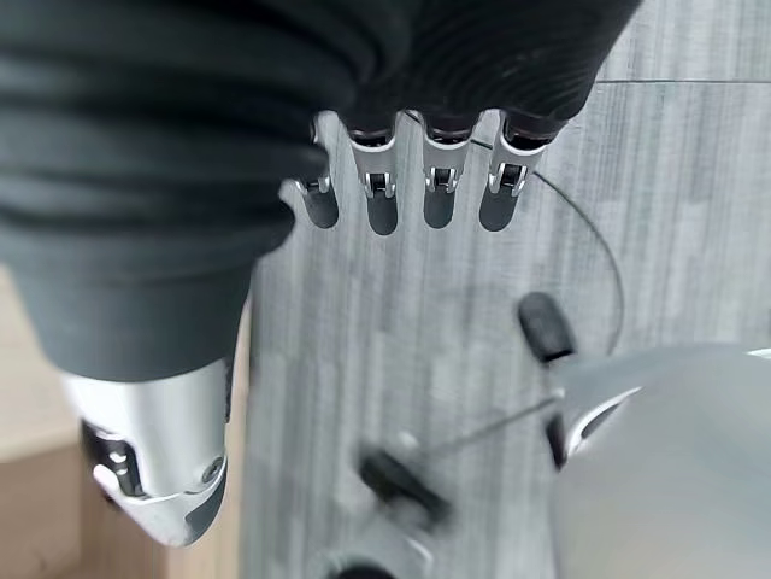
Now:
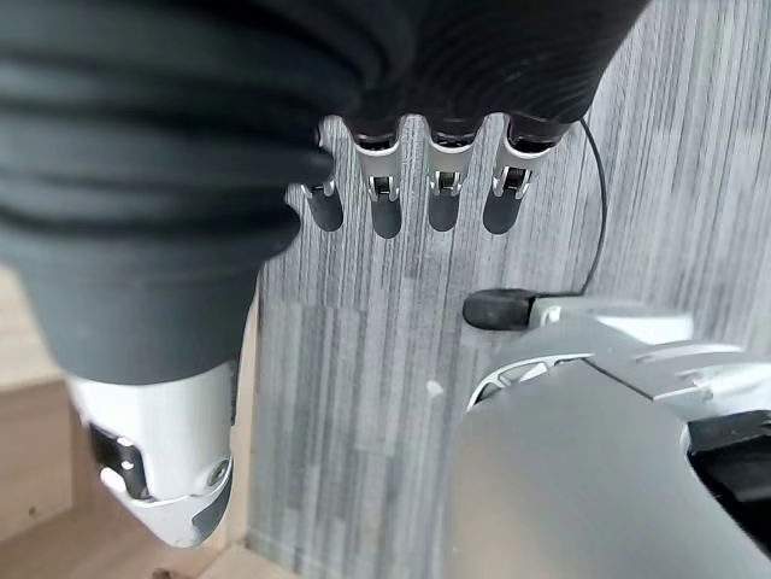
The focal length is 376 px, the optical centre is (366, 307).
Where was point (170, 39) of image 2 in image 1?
on the gripper
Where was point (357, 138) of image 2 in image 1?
on the gripper
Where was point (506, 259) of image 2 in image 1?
[470, 314]
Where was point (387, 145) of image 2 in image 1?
on the gripper
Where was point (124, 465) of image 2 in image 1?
on the gripper
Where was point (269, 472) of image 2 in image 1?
[257, 524]
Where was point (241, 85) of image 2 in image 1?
on the gripper
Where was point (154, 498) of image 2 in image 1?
on the gripper
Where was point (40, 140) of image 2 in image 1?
on the gripper
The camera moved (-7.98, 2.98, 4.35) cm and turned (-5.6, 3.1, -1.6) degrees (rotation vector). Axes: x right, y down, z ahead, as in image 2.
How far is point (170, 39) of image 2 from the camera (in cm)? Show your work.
In image 1: it moves with the camera, so can't triangulate
Estimated depth: about 4.1 cm
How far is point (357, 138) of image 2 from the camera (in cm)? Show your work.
In image 1: it moves with the camera, so can't triangulate
Estimated depth: about 12.2 cm
